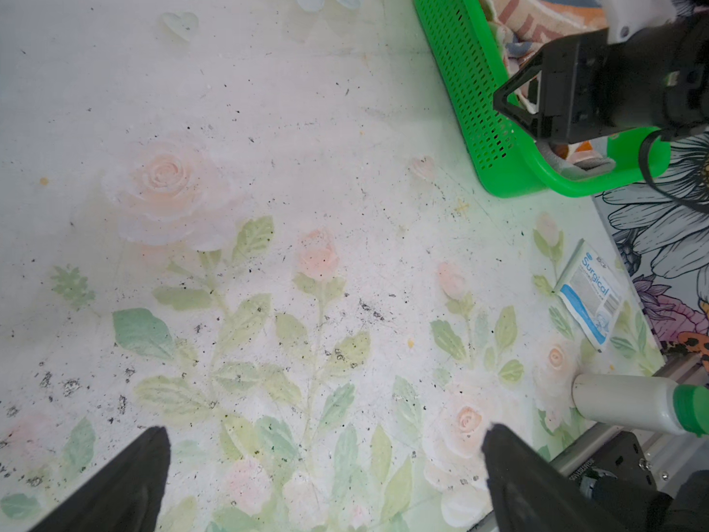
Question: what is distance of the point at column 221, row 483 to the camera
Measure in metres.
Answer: 0.246 m.

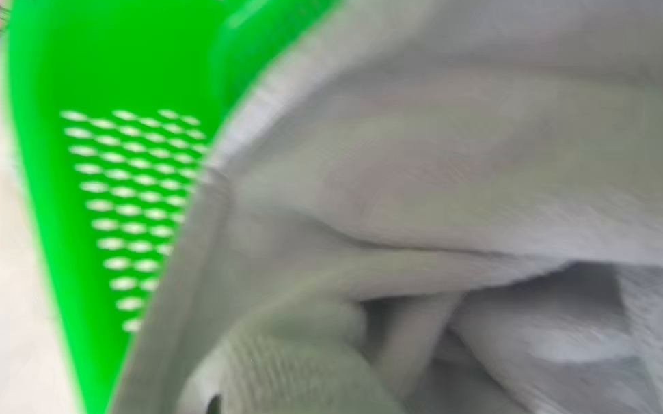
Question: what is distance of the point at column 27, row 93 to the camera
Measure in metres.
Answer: 0.151 m.

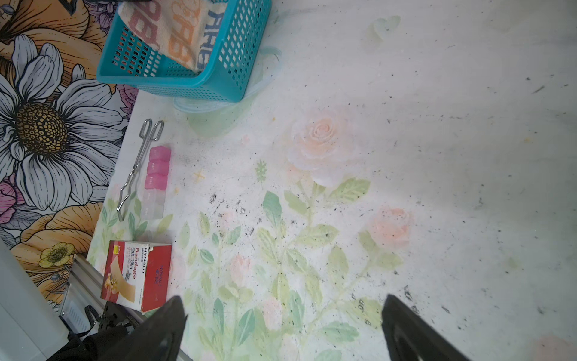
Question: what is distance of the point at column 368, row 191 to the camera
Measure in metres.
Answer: 0.254 m.

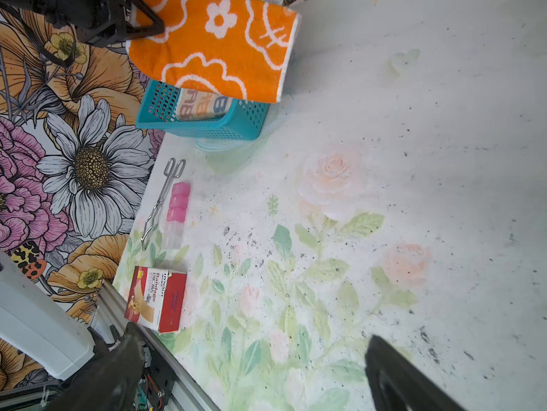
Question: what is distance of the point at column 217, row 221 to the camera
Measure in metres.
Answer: 0.445 m.

